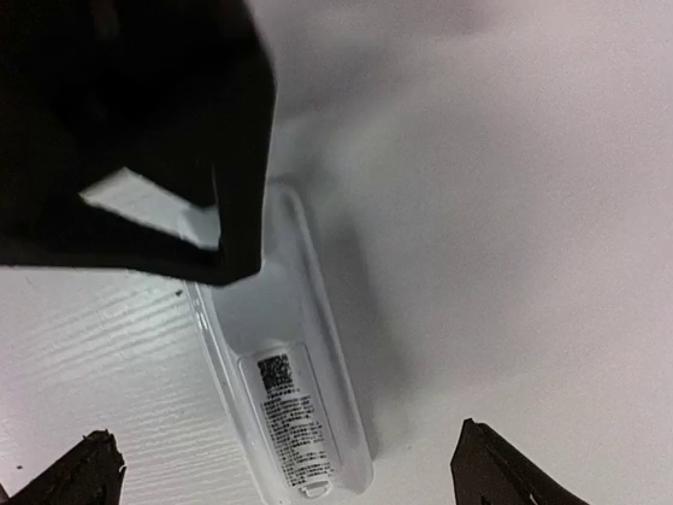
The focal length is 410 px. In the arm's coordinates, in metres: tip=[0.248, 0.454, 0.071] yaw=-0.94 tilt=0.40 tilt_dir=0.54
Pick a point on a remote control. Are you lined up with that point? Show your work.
Remote control: at (296, 410)
Spot straight below the gripper: (282, 385)
Offset right in the picture ≈ 0.005 m
Offset up in the picture ≈ -0.010 m
Picture right, in the arm's axes = (cos(yaw), sin(yaw)) = (cos(-0.94), sin(-0.94)) = (0.590, -0.808)
Picture up, in the arm's axes = (-sin(yaw), cos(yaw)) = (0.808, 0.590)
Move = offset right · picture right + offset up · picture up = 0.005 · (0.590, -0.808) + (-0.010) · (0.808, 0.590) = (-0.005, -0.010) m
Goal = tip + move = (0.248, 0.454) + (-0.005, -0.010) = (0.243, 0.444) m
Distance to move = √((-0.005)² + (-0.010)²) = 0.011 m
Lined up (within 0.02 m)? 0.011 < 0.02, so yes
